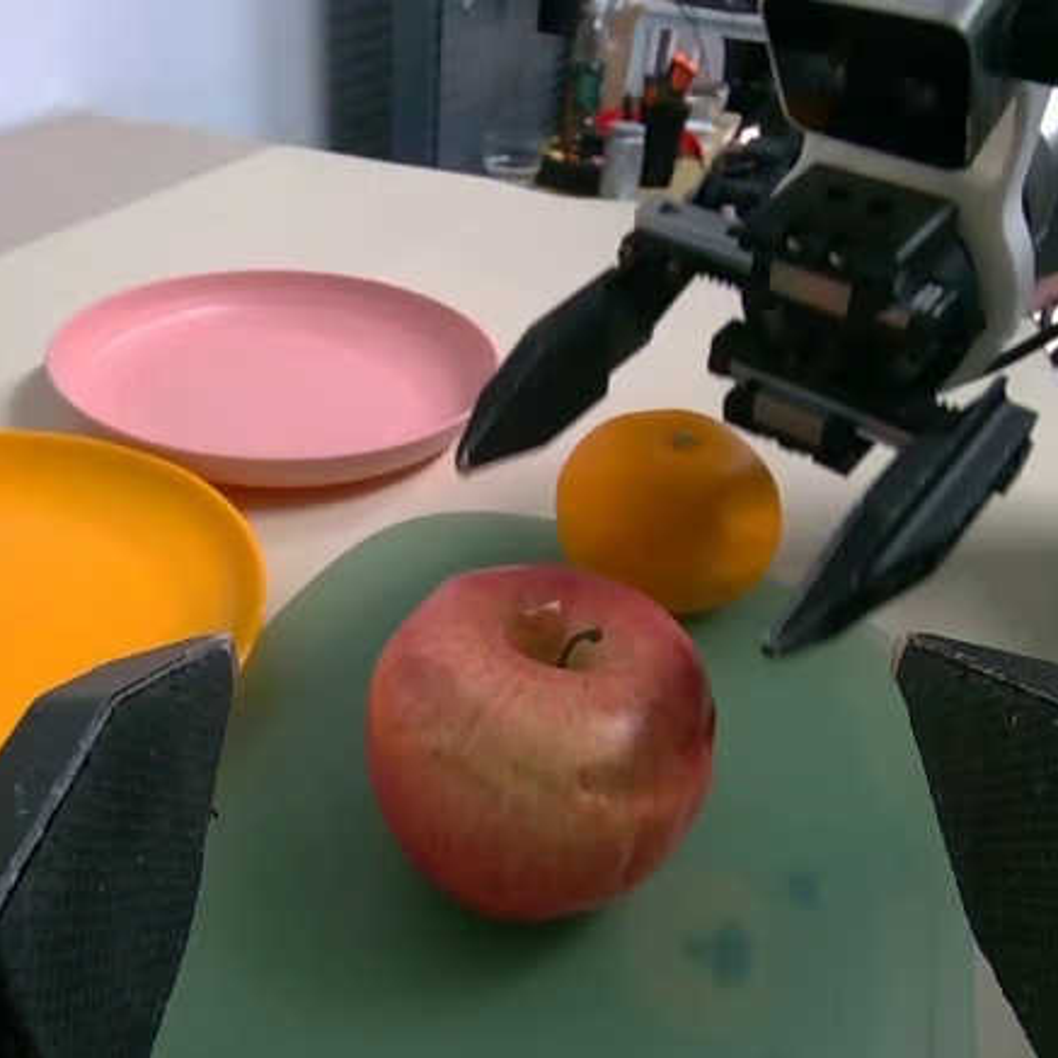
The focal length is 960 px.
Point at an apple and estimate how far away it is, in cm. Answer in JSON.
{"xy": [538, 739], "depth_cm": 17.9}
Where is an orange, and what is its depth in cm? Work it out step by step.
Position in the image: (667, 507)
Edge pixels: (568, 453), (774, 556)
Span in the image = sqrt((774 - 568)**2 + (556 - 453)**2) = 230 px
Physical span ~ 7.2 cm
Distance from the camera = focal length * physical span / span in the image = 960 * 7.2 / 230 = 30.1 cm
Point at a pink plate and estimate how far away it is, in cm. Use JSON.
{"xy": [272, 378], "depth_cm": 43.4}
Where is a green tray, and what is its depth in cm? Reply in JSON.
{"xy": [771, 972], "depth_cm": 21.4}
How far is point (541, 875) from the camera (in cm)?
18.6
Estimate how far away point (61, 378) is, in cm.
38.3
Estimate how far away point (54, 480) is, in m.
0.340
